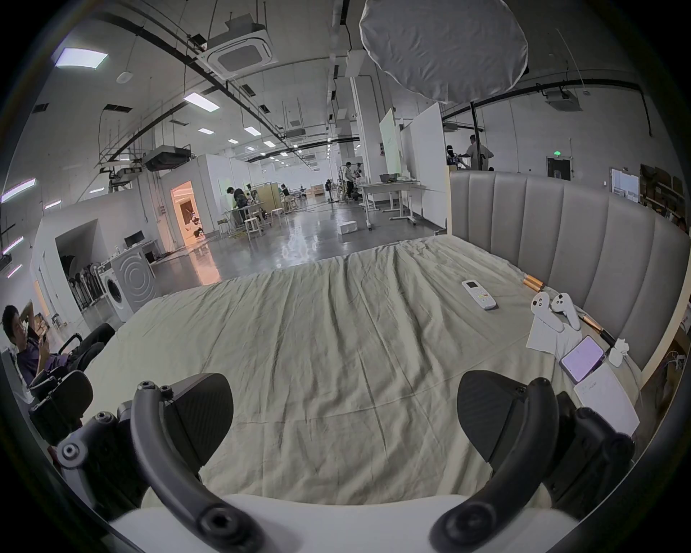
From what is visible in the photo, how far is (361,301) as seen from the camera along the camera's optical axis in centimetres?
61.1

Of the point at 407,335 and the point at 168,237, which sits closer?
the point at 407,335

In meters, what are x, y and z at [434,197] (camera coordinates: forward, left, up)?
(2.710, -1.311, 1.184)

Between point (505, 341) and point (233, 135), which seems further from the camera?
point (233, 135)

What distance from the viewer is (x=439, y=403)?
0.941 ft

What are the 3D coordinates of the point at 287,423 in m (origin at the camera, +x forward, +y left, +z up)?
(0.293, 0.105, -0.260)

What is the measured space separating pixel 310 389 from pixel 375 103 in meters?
6.68

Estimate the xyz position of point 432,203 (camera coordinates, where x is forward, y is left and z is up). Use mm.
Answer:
(2814, -1326, 1124)

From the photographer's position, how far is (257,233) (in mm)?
4809

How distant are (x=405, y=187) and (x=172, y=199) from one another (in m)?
7.57

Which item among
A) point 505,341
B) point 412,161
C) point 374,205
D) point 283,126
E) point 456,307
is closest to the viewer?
point 505,341

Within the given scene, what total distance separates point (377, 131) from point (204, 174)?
572.0cm

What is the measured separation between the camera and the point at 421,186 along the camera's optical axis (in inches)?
120.86

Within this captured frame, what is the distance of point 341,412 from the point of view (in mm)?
308

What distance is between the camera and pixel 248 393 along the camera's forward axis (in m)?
0.35

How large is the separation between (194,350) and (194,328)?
140 millimetres

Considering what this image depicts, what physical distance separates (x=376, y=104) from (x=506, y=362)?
662.4 centimetres

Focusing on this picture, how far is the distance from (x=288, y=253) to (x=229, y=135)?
6.40 meters

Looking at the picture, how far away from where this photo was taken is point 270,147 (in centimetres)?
621.0

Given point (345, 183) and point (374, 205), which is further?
point (345, 183)

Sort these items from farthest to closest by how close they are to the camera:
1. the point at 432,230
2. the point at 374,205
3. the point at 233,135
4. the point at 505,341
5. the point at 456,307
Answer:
the point at 233,135 > the point at 374,205 > the point at 432,230 > the point at 456,307 > the point at 505,341

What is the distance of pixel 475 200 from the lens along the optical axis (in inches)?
29.41

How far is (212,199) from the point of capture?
18.456 ft
